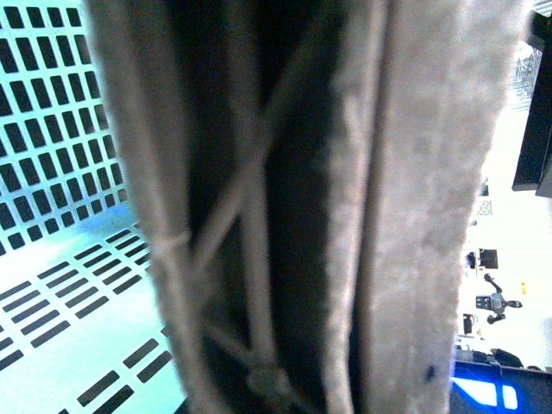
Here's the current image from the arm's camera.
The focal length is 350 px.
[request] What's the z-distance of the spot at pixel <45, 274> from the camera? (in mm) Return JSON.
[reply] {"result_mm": 265}
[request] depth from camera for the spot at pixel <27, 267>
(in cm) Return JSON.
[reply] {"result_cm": 26.6}
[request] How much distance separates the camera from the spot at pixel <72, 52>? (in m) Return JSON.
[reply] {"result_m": 0.248}
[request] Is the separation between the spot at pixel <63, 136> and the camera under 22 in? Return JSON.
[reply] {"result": true}
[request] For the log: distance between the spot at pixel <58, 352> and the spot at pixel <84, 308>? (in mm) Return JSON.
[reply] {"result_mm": 35}
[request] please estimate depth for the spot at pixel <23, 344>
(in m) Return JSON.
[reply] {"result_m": 0.206}
